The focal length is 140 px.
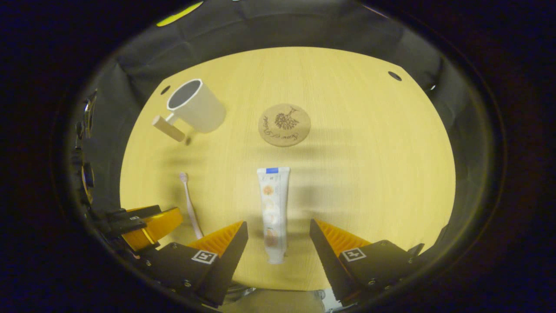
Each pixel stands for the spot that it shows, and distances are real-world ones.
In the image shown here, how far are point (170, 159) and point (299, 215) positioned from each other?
0.324m

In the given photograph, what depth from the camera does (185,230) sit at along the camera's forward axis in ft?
0.697

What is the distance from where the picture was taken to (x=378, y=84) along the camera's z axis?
0.247 meters

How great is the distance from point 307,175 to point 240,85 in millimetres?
296

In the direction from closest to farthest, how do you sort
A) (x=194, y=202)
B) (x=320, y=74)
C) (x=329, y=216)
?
(x=329, y=216)
(x=194, y=202)
(x=320, y=74)

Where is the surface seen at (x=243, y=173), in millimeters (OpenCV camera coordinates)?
(-60, 26, 234)

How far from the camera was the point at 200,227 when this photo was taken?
8.40 inches

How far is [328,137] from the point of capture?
23.1 centimetres

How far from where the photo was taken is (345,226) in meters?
0.183

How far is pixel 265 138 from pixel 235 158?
0.069 metres

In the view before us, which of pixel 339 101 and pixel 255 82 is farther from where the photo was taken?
pixel 255 82

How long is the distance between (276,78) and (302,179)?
0.282 m

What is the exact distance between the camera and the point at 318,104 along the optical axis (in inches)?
9.97

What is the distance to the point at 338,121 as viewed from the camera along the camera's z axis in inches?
9.32

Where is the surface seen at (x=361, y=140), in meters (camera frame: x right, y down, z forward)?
(0.150, -0.040, 0.219)

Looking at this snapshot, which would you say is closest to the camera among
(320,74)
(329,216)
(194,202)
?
(329,216)

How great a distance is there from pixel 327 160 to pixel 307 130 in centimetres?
7.0

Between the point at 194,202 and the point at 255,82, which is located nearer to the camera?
the point at 194,202

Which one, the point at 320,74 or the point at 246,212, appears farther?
the point at 320,74

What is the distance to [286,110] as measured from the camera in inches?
10.11

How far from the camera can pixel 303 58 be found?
1.017 feet

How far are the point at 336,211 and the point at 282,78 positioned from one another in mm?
345

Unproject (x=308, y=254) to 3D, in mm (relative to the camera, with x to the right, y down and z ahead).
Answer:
(49, 180, 177)
